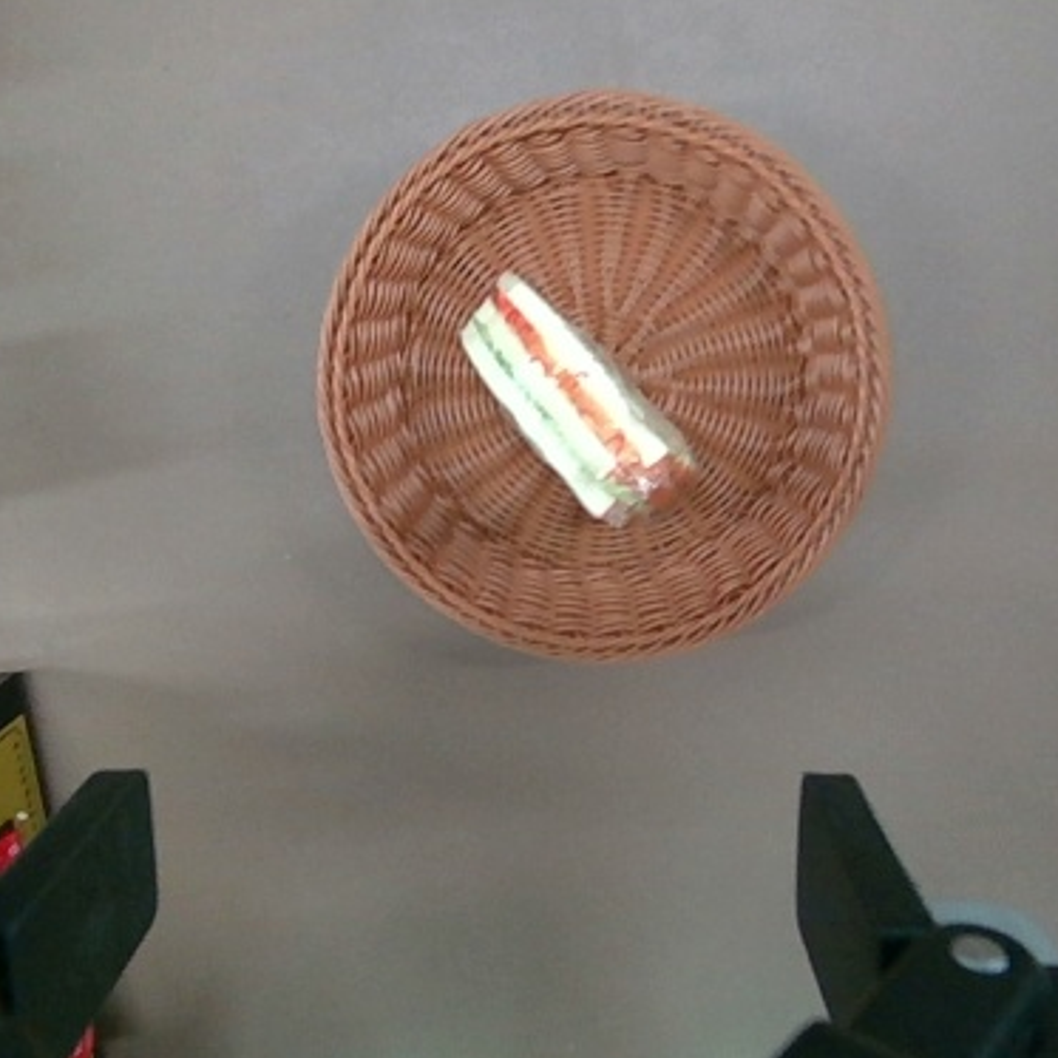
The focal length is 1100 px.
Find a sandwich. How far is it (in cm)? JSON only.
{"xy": [571, 398], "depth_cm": 52.4}
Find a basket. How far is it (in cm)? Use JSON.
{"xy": [421, 452], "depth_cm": 61.3}
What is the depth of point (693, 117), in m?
0.539
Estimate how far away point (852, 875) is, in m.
0.119
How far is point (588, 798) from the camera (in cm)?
65.8
